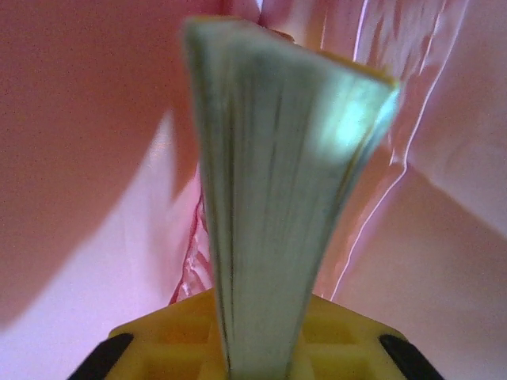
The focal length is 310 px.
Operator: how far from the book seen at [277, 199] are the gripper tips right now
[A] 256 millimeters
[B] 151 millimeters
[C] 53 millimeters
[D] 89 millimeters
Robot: C
